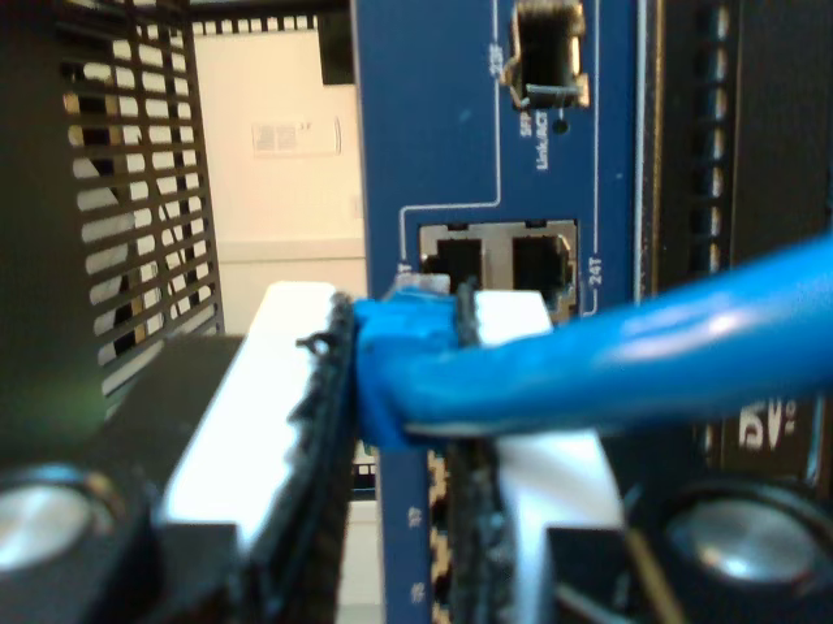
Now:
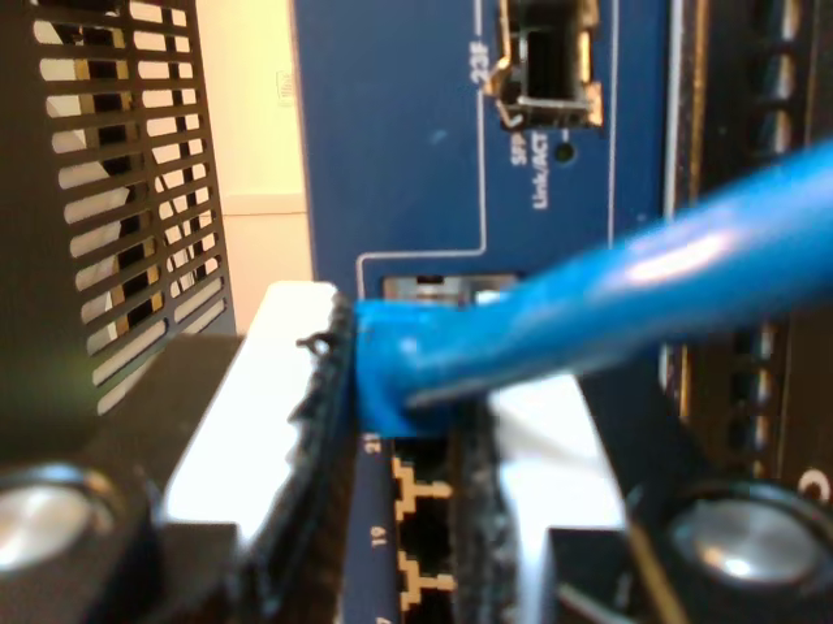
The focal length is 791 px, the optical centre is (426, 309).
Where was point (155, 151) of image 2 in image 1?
[159, 182]
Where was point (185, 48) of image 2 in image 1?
[184, 90]
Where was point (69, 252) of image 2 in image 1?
[85, 269]
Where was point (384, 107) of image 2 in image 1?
[424, 92]
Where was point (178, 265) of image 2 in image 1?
[177, 290]
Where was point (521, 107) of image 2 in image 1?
[528, 92]
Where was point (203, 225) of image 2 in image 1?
[197, 254]
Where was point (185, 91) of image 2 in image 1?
[183, 129]
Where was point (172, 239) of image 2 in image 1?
[172, 265]
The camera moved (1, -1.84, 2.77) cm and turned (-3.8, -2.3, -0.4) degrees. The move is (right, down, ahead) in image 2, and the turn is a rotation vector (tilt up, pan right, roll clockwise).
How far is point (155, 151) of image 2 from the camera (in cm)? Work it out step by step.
In image 1: (159, 182)
Lens distortion: small
Corrected for the turn = (159, 182) rotated by (3.8, 2.3, 0.4) degrees = (192, 128)
Shift in x = 192 - 155 = 37 px
Pixels from centre = 192 - 426 = -234 px
Depth = (focal length · move right - pixels from centre · move ahead) / shift = (791 · 1 - (-234) · 2.77) / 37 = (791 - (-648.18)) / 37 = 1439.18 / 37 = 38.9 cm
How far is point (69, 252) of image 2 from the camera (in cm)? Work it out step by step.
In image 1: (85, 269)
Lens distortion: small
Corrected for the turn = (85, 269) rotated by (3.8, 2.3, 0.4) degrees = (121, 215)
Shift in x = 121 - 69 = 52 px
Pixels from centre = 121 - 426 = -305 px
Depth = (focal length · move right - pixels from centre · move ahead) / shift = (791 · 1 - (-305) · 2.77) / 52 = (791 - (-844.85)) / 52 = 1635.85 / 52 = 31.5 cm
